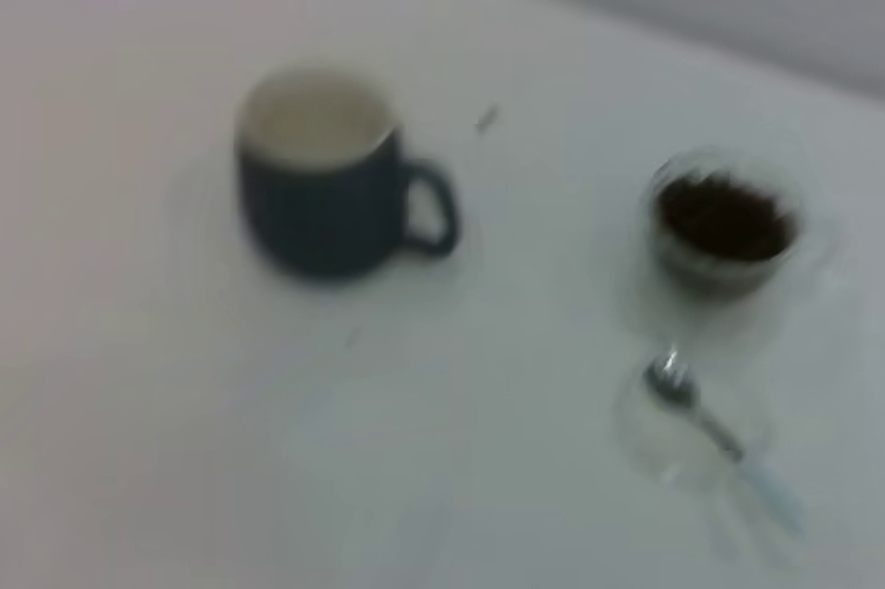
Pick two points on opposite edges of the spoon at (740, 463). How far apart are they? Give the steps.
True span: about 12.4 cm
Opposite edges: (654, 359), (799, 535)
Span in the image = sqrt((799 - 654)^2 + (535 - 359)^2) = 228 px
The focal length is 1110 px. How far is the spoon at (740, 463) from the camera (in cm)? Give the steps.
Distance from the camera = focal length * true span / span in the image = 1110 * 12.4 / 228 = 60.4 cm
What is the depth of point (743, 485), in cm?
56.8
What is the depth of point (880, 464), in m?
0.584
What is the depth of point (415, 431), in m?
0.565
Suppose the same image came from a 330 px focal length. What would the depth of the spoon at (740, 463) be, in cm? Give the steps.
Distance from the camera = focal length * true span / span in the image = 330 * 12.4 / 228 = 17.9 cm
